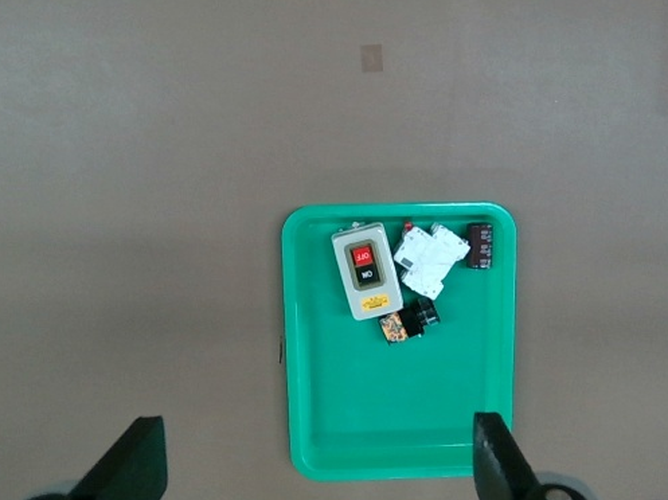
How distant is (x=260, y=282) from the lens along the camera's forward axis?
62.2 centimetres

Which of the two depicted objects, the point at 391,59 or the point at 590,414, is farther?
the point at 590,414

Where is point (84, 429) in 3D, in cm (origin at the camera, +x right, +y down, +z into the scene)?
(-30.8, 22.1, 66.1)

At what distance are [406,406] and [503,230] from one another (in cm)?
24.4

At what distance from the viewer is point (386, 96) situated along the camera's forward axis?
580mm

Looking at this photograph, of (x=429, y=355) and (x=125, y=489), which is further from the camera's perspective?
(x=429, y=355)

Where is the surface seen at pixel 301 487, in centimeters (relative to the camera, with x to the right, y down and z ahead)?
(-4.0, 29.9, 67.0)

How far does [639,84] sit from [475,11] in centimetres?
20.7

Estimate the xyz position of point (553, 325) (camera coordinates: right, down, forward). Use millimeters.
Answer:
(267, 92, 626)

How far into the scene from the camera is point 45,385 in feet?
2.135

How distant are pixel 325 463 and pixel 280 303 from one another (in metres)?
0.201

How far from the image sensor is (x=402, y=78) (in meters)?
0.576

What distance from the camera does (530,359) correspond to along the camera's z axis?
0.634 m

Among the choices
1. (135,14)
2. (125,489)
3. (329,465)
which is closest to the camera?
(125,489)

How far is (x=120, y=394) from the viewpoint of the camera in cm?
65.1

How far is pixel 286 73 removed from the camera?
577 mm

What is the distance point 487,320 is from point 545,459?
0.202 metres

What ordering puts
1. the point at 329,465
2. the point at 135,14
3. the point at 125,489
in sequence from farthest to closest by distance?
the point at 329,465 > the point at 135,14 > the point at 125,489

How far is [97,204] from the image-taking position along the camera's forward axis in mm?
609

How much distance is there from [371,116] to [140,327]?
370mm

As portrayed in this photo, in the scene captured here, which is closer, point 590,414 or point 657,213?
point 657,213

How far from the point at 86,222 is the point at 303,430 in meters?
0.353

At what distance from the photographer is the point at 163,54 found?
57.6 centimetres
